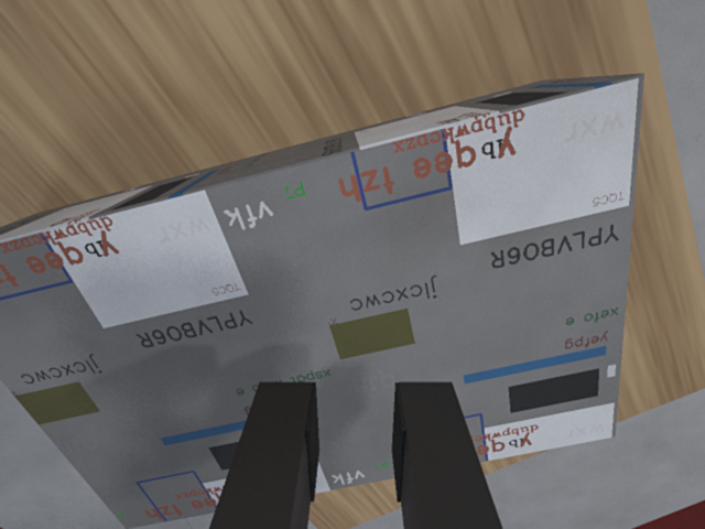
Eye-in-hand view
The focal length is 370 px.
**Question:** Using depth, how far is pixel x=150, y=125 from the box located at x=335, y=294, in millimeters? Reply in plain English.
**Answer:** My estimate is 113 mm.

**Question:** how far away is pixel x=29, y=187 from the camera in this shot
In millimeters, please. Reply in plain English.
**Answer:** It's roughly 171 mm from the lens.

**Question:** Tell me the distance from the camera to the box located at x=335, y=294. In millimeters, please. Reply in plain English.
**Answer:** The depth is 131 mm.

**Question:** What's the camera's distance to pixel x=506, y=282, in millimeters? Reply in plain English.
**Answer:** Roughly 131 mm from the viewpoint.

